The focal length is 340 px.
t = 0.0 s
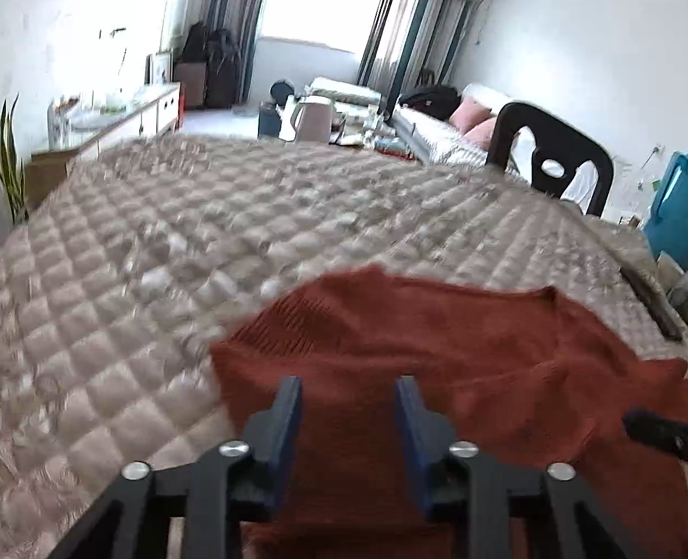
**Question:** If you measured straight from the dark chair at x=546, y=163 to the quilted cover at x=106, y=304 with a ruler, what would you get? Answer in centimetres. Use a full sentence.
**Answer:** A string stretched from the dark chair at x=546, y=163 to the quilted cover at x=106, y=304 would measure 82.1 centimeters.

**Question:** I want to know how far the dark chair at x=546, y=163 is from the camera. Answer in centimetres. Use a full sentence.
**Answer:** The photo places the dark chair at x=546, y=163 at a depth of 63.7 centimeters.

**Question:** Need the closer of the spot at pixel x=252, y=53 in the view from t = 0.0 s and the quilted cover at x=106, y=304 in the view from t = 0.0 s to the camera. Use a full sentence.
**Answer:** Between the spot at pixel x=252, y=53 in the view from t = 0.0 s and the quilted cover at x=106, y=304 in the view from t = 0.0 s, the one that comes first in depth is the quilted cover at x=106, y=304 in the view from t = 0.0 s.

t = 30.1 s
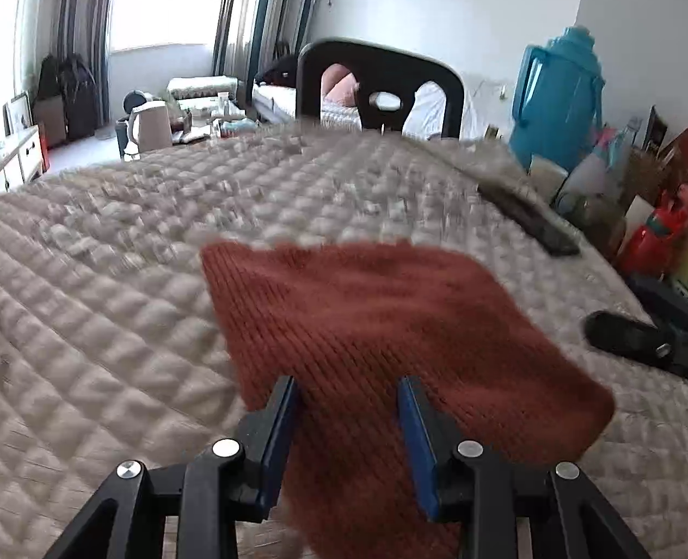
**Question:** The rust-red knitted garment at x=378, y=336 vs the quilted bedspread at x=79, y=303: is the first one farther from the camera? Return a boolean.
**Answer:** false

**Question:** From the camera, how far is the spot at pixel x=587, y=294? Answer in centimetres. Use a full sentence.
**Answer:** From the lens, the spot at pixel x=587, y=294 is about 30.0 centimeters away.

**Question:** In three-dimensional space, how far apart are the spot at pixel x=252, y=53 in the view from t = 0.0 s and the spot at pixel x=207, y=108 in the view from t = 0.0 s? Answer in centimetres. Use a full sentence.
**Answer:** The distance separating the spot at pixel x=252, y=53 in the view from t = 0.0 s and the spot at pixel x=207, y=108 in the view from t = 0.0 s is roughly 86.0 centimeters.

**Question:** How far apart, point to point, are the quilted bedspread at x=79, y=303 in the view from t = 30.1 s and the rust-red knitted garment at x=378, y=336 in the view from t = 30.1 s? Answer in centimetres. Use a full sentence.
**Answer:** In the real scene, the quilted bedspread at x=79, y=303 in the view from t = 30.1 s and the rust-red knitted garment at x=378, y=336 in the view from t = 30.1 s are separated by 20.3 centimeters, point to point.

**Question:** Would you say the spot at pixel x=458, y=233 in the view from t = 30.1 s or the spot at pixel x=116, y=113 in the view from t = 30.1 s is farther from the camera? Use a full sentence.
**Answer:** Checking the spot at pixel x=458, y=233 in the view from t = 30.1 s against the spot at pixel x=116, y=113 in the view from t = 30.1 s, the farther from the camera turns out to be the spot at pixel x=116, y=113 in the view from t = 30.1 s.

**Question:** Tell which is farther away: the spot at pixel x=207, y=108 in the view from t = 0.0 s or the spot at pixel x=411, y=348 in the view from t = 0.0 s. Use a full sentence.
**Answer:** Between the spot at pixel x=207, y=108 in the view from t = 0.0 s and the spot at pixel x=411, y=348 in the view from t = 0.0 s, the one lying at greater depth is the spot at pixel x=207, y=108 in the view from t = 0.0 s.

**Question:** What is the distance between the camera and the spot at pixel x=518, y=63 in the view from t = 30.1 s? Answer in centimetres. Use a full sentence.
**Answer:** Relative to the camera, the spot at pixel x=518, y=63 in the view from t = 30.1 s sits at a depth of 157.5 centimeters.

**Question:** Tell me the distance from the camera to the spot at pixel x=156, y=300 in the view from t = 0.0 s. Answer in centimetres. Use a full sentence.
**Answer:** The estimated depth of the spot at pixel x=156, y=300 in the view from t = 0.0 s from the camera is 19.4 centimeters.

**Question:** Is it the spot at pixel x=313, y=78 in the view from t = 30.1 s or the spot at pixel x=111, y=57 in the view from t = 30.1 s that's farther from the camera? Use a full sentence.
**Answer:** Of the spot at pixel x=313, y=78 in the view from t = 30.1 s and the spot at pixel x=111, y=57 in the view from t = 30.1 s, the more distant from the viewpoint is the spot at pixel x=111, y=57 in the view from t = 30.1 s.

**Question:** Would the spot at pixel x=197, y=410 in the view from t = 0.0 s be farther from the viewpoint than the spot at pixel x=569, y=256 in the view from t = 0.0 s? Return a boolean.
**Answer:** false

